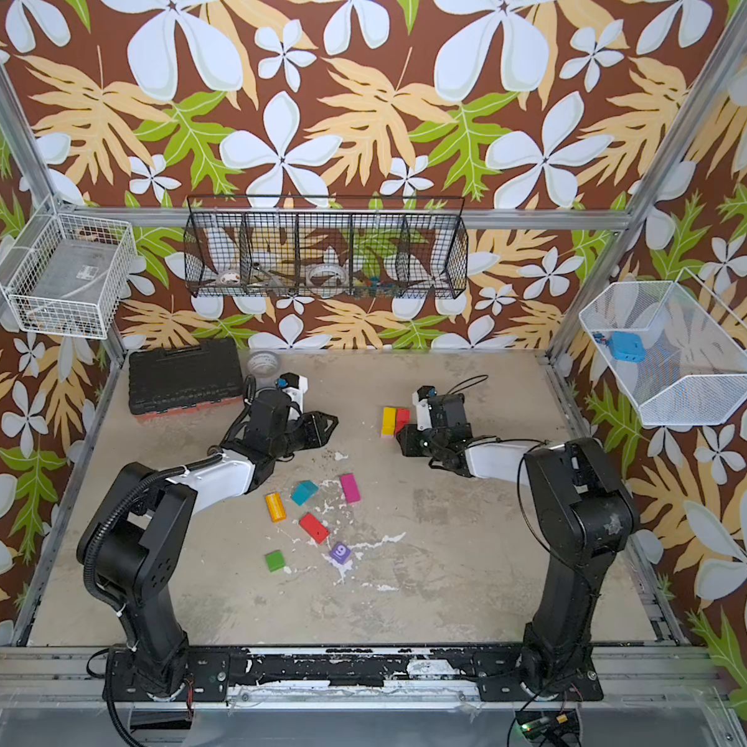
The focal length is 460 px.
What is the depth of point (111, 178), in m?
0.90
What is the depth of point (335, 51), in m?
0.73
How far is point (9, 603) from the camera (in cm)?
82.5
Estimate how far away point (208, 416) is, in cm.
110.5
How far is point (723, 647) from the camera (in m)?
0.75
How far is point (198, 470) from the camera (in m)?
0.59
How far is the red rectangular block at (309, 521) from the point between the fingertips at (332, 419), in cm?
21.6
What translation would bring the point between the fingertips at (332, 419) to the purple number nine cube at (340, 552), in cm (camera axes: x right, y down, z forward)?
1.4, 25.2, -4.8
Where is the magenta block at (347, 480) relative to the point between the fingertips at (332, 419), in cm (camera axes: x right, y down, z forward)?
3.5, 13.6, 6.8
